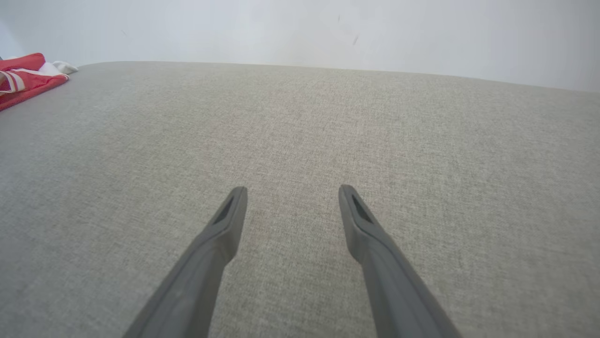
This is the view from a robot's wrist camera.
> What is the distance between the camera and the spot at pixel x=412, y=41 (centimetres)?
~40.0 centimetres
> At what distance from the camera does the pale wall at x=300, y=27 appear (centimetres)?
~44.0 centimetres
> Give me the direct distance from the pale wall at x=300, y=27 to the spot at pixel x=204, y=251. Answer in centimetres.
~49.3 centimetres
> Which one is less deep in the scene, the spot at pixel x=343, y=57 or the spot at pixel x=266, y=194?
the spot at pixel x=266, y=194
> In the actual world, the spot at pixel x=403, y=154 is how far from the spot at pixel x=412, y=41 (centimetres)?
~36.3 centimetres
